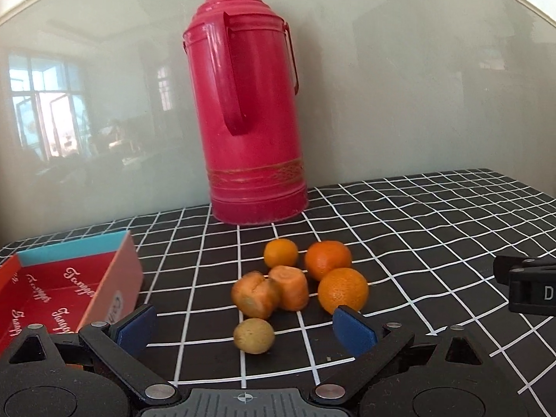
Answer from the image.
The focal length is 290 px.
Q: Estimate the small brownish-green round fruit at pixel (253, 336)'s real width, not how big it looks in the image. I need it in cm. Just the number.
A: 2.7
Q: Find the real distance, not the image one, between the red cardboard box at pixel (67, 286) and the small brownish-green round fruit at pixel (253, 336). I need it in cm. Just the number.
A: 24.1
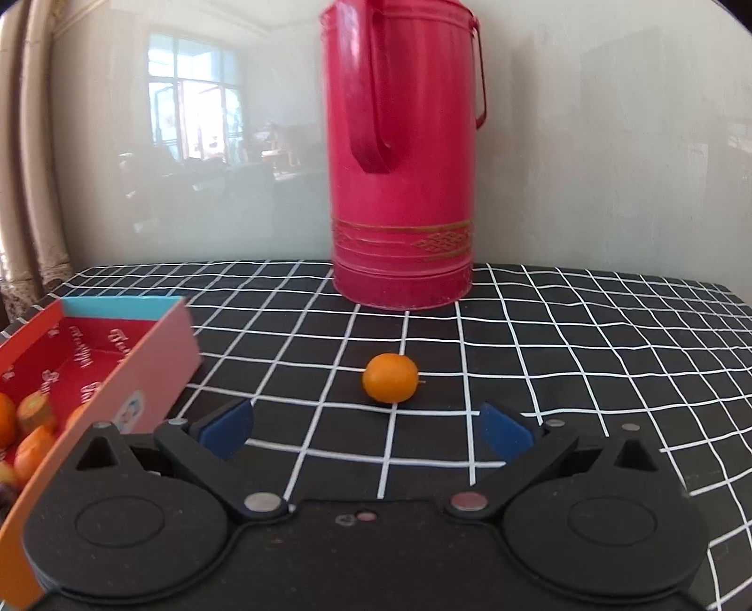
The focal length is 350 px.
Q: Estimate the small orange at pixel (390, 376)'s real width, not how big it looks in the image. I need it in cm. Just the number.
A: 3.3
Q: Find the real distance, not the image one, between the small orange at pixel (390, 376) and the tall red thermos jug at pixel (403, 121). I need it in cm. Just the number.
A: 18.5
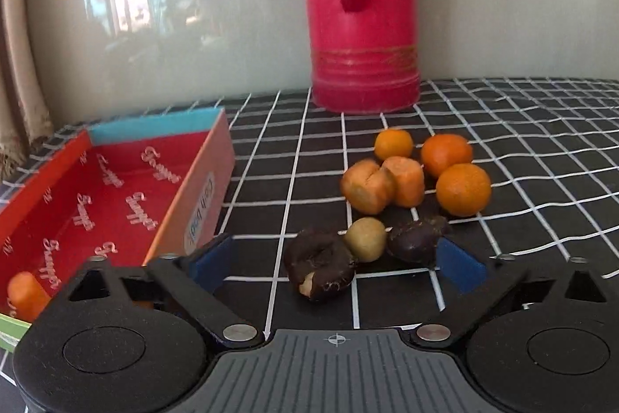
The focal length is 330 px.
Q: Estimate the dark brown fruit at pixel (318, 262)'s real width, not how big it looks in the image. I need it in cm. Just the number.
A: 3.5
